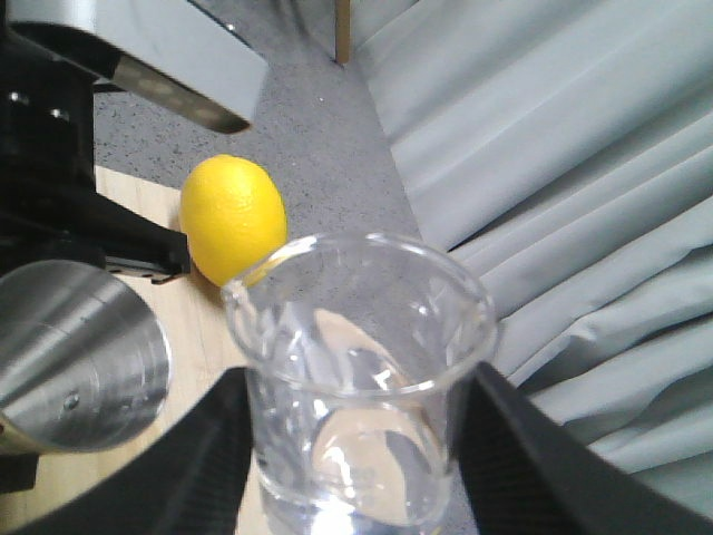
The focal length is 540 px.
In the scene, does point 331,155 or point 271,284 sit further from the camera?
point 331,155

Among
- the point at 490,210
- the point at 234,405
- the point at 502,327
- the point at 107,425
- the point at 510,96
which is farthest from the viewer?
the point at 510,96

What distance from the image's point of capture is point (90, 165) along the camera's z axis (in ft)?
0.60

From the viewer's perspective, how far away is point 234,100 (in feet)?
0.53

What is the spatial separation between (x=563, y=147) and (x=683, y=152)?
12.2 cm

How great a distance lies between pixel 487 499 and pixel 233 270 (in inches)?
9.67

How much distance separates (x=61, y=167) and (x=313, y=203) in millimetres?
380

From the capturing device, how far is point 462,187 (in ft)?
2.25

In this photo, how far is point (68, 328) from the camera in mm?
141

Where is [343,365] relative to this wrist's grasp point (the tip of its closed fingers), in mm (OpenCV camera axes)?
(-4, -7, 6)

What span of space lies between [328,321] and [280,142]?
1.474 ft

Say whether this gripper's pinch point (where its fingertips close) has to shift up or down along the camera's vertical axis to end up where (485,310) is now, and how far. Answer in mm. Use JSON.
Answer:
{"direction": "up", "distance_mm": 21}

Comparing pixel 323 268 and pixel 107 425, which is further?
pixel 107 425

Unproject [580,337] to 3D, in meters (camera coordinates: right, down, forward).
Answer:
(0.213, 0.078, 0.529)

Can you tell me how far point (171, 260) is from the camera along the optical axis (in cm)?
22.6

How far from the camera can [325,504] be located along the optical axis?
107mm

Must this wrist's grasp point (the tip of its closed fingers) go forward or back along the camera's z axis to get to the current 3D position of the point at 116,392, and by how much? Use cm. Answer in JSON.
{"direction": "forward", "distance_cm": 2.7}

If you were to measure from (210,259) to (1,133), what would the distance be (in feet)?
0.58

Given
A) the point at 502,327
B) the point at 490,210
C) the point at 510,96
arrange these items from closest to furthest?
the point at 502,327 → the point at 490,210 → the point at 510,96

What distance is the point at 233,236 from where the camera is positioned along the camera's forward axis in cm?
31.4

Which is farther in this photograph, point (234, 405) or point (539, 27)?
point (539, 27)

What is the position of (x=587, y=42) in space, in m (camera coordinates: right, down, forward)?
(0.272, -0.254, 0.659)

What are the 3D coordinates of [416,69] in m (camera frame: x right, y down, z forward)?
(0.079, -0.263, 0.774)

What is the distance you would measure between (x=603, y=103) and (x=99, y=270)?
1.902 feet

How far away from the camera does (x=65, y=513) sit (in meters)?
0.07

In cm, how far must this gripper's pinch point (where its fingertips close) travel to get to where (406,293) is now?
2.5

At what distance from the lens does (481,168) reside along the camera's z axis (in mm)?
671
